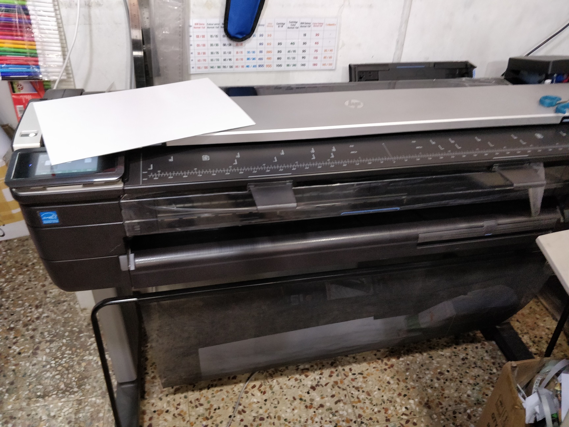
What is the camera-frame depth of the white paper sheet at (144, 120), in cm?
80.4
